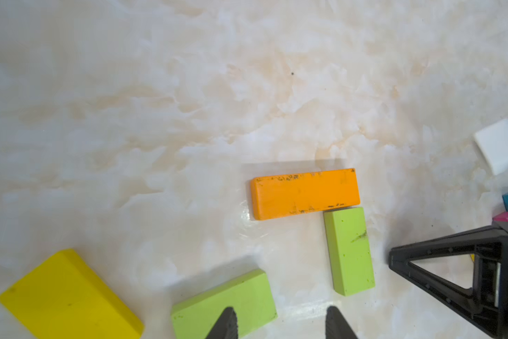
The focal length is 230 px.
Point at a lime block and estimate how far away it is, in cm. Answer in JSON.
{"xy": [350, 252], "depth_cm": 18.0}
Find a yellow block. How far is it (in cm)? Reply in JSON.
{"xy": [71, 316], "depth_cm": 11.9}
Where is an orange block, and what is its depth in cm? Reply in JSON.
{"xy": [303, 193], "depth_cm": 17.3}
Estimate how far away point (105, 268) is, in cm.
13.7
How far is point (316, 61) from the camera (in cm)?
21.0
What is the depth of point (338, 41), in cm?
22.3
